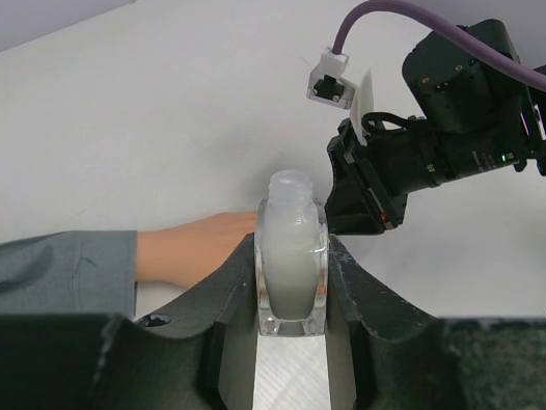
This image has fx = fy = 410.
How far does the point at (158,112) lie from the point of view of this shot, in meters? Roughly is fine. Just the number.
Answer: 0.51
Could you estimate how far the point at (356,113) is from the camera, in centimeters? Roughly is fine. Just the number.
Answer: 32
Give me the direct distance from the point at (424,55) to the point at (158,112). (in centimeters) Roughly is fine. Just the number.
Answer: 35
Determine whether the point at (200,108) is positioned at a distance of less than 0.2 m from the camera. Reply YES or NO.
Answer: NO.
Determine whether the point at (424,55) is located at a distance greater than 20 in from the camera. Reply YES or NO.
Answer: NO.
